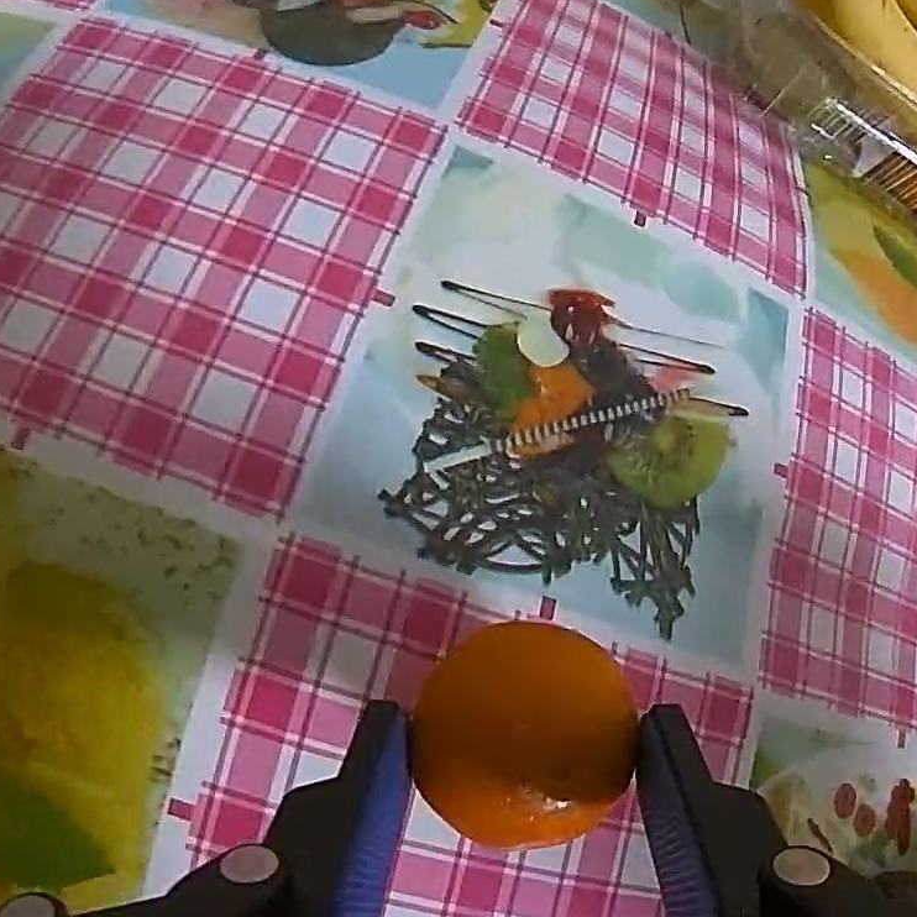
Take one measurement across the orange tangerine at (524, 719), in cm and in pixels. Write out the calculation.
Physical span ≈ 3.8 cm
Edge pixels: (518, 620), (534, 848)
Apparent span = √((534 - 518)² + (848 - 620)²) = 229 px
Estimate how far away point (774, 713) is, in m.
0.19
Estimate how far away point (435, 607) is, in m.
0.16
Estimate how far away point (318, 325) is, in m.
0.17
